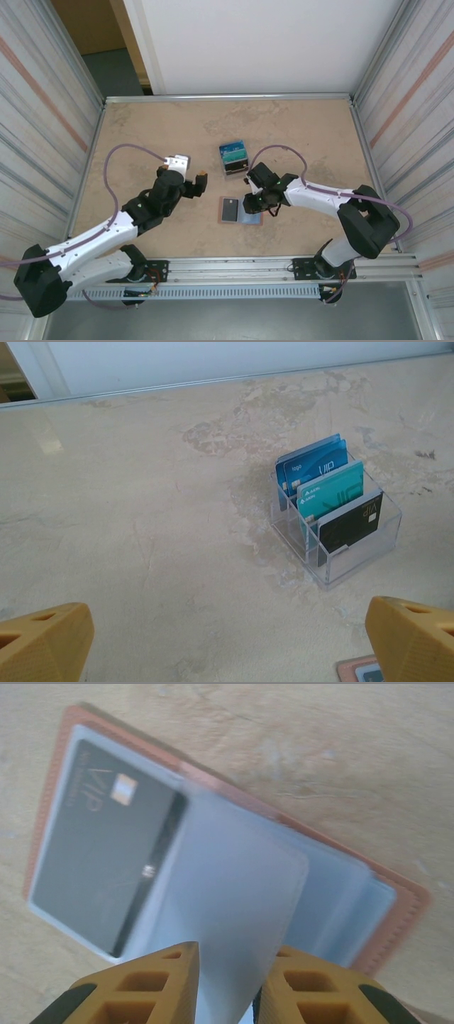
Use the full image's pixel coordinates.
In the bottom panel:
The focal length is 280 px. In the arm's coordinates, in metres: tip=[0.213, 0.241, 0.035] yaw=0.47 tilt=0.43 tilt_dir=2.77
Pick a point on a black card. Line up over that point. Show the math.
Black card: pixel (99, 854)
Where the gripper would land: (244, 925)
Offset right in the picture ≈ -0.066 m
Offset up in the picture ≈ 0.028 m
Picture right, in the arm's axes = (cos(yaw), sin(yaw)) = (cos(0.47), sin(0.47)) = (0.892, 0.453)
Picture up, in the arm's axes = (-sin(yaw), cos(yaw)) = (-0.453, 0.892)
Move = offset right · picture right + offset up · picture up = -0.066 · (0.892, 0.453) + 0.028 · (-0.453, 0.892) = (-0.072, -0.005) m
New position = tip + move = (0.213, 0.241) + (-0.072, -0.005) = (0.141, 0.236) m
Distance to move = √((-0.072)² + (-0.005)²) = 0.072 m
Already lined up (within 0.02 m)? 0.072 ≥ 0.02, so no
